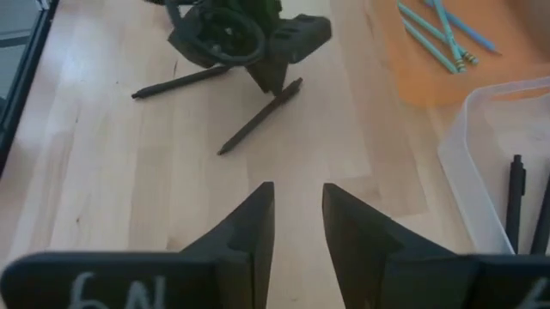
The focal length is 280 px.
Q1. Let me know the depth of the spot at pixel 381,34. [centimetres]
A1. 39.7 centimeters

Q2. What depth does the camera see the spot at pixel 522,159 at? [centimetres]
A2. 30.3 centimeters

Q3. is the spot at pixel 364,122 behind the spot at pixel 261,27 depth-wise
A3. yep

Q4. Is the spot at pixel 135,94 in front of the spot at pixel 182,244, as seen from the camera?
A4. nope

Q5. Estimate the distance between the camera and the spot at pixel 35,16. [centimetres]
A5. 51.7 centimeters

